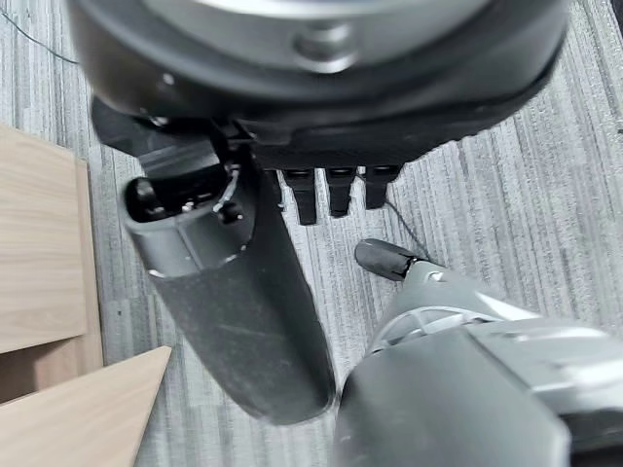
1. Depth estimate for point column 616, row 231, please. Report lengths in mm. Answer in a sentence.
As far as I can tell, point column 616, row 231 is 495 mm from the camera.
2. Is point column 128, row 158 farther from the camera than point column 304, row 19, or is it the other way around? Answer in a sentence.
Of the two, point column 128, row 158 and point column 304, row 19, the farther is point column 128, row 158.
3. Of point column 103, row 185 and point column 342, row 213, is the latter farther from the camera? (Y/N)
N
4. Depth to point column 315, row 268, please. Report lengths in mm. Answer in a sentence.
Point column 315, row 268 appears at a camera distance of 603 mm.
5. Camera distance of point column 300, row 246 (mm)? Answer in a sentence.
In this image, the depth of point column 300, row 246 is roughly 614 mm.
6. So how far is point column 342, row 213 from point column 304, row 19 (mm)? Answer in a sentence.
Point column 342, row 213 and point column 304, row 19 are 114 mm apart.
